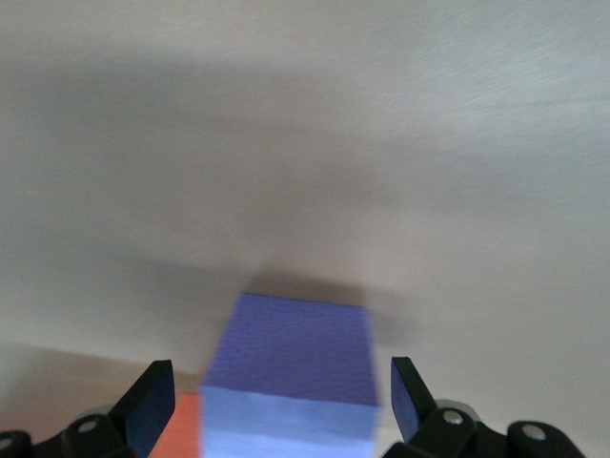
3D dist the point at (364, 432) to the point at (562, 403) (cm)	13.1
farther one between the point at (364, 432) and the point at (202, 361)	point at (202, 361)
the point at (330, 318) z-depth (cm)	16.1
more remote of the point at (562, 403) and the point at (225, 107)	point at (562, 403)
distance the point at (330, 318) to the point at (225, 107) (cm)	9.8
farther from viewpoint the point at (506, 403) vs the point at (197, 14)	point at (506, 403)
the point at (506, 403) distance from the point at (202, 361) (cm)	15.7
